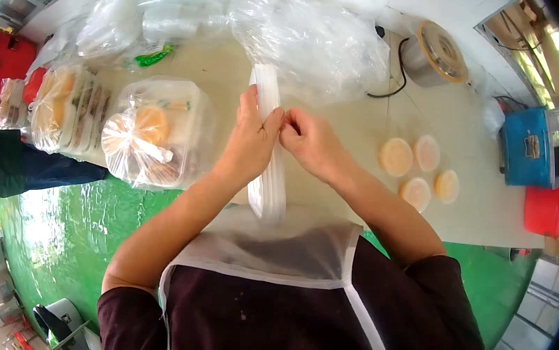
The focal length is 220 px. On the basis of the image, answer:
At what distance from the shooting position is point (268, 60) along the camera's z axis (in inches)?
14.45

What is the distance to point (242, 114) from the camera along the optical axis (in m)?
0.244

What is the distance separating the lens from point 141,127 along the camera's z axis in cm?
35.1

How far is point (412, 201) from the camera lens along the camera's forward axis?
46.5 centimetres

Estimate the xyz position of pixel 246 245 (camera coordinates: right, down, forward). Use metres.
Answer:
(-0.033, 0.072, 0.208)

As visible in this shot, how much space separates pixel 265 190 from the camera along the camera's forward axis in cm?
26.4

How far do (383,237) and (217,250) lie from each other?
216mm

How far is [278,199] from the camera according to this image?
0.884 feet

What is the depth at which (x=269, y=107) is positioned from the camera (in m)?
0.265

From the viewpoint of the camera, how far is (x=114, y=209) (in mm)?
1314

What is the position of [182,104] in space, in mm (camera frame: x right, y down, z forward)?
(-194, -145, 387)

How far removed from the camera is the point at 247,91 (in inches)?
10.05

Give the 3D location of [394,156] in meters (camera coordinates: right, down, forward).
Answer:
(0.280, -0.045, 0.465)
